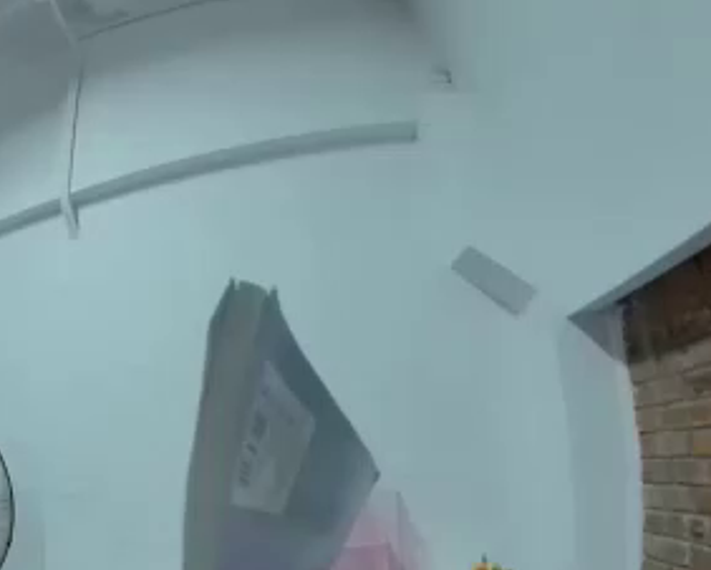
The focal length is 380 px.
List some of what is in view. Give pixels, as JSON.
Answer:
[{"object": "notebook", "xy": [235, 437]}]

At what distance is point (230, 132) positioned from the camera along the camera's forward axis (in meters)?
1.25

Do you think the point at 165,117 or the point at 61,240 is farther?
the point at 165,117

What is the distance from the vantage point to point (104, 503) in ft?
2.61

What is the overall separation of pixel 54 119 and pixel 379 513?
1.90 metres

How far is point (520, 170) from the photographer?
1054 millimetres

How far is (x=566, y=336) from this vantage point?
0.94 metres

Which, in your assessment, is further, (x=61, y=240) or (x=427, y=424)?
(x=61, y=240)

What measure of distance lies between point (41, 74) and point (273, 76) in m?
1.20

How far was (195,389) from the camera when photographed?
3.155ft

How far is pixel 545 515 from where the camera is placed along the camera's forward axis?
87.5 centimetres

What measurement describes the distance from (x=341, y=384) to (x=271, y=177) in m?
0.70

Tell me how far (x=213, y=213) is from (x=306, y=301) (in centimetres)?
43.0

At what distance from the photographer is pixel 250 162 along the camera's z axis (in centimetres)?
127.2

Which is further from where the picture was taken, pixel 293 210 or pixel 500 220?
pixel 293 210

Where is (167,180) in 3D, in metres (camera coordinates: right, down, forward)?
(-0.615, -0.392, 1.238)

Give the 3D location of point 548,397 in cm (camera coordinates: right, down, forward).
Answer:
(48.6, 24.7, 93.3)

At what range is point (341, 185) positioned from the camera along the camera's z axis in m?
1.25
